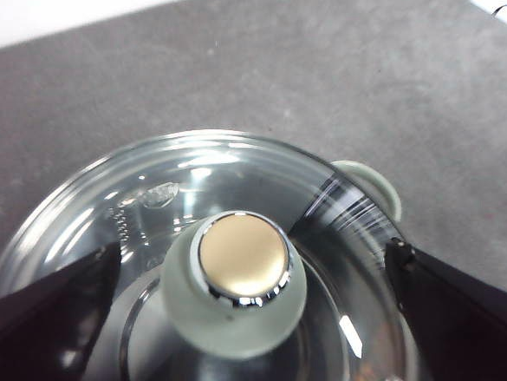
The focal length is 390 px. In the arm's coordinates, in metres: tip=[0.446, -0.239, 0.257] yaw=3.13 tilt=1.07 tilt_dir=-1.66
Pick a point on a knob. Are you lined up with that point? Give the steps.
Knob: pixel (236, 289)
Going straight down, the gripper lands at: (239, 310)
Error right in the image ≈ -0.002 m
Error up in the image ≈ 0.008 m
Image right, in the arm's axes = (cos(yaw), sin(yaw)) = (cos(3.13), sin(3.13)) = (-1.000, 0.012)
Image up, in the arm's axes = (-sin(yaw), cos(yaw)) = (-0.012, -1.000)
Move = error right * image right + error up * image up = -0.002 * (-1.000, 0.012) + 0.008 * (-0.012, -1.000) = (0.002, -0.008) m
Goal = tip + move = (0.446, -0.239) + (0.002, -0.008) = (0.448, -0.247) m
Length of the move = sqrt(0.002^2 + (-0.008)^2) = 0.008 m
Lined up (within 0.02 m)? 0.008 < 0.02, so yes
